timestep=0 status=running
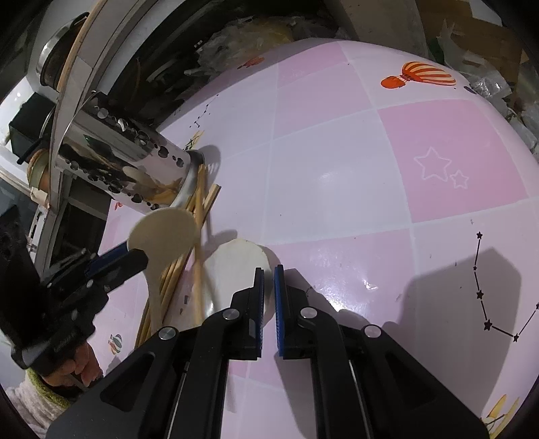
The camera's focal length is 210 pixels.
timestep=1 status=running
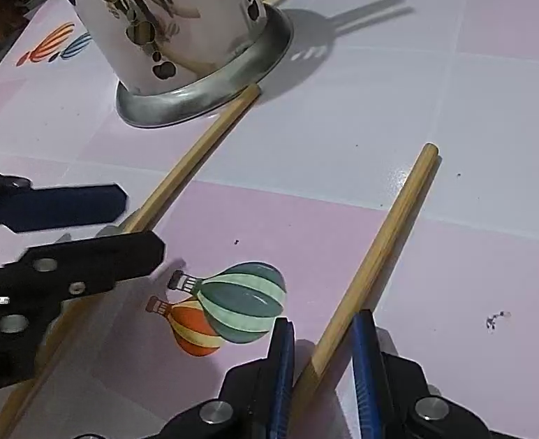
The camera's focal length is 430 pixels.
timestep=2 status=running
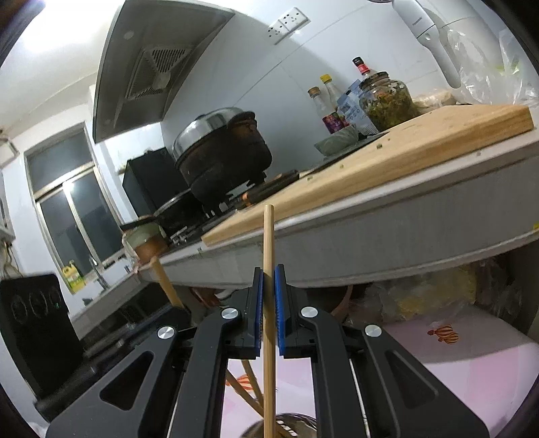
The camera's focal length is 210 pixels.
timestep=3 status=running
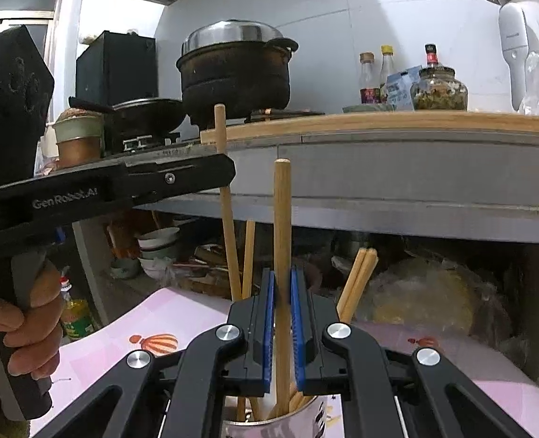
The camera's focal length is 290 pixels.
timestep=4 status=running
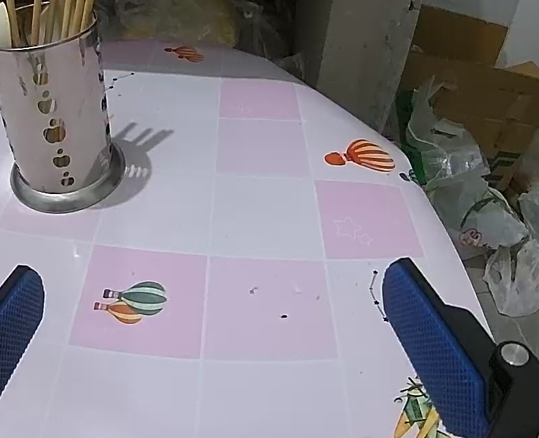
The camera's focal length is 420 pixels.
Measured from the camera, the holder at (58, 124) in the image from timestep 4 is 298 millimeters away.
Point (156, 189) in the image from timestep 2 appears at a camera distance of 1145 millimeters.
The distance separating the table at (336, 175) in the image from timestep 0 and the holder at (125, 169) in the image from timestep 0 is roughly 194 millimeters.
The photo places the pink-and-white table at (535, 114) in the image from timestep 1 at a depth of 149 millimeters.
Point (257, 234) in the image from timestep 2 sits 231 millimeters from the camera.
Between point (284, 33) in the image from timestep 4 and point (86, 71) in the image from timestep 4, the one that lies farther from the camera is point (284, 33) in the image from timestep 4.
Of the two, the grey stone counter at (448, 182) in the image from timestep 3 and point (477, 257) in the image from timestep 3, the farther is point (477, 257) in the image from timestep 3.
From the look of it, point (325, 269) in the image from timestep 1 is 145 millimeters from the camera.
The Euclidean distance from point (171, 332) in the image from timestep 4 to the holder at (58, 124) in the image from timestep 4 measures 187 millimeters.
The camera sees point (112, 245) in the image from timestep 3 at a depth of 1032 millimeters.
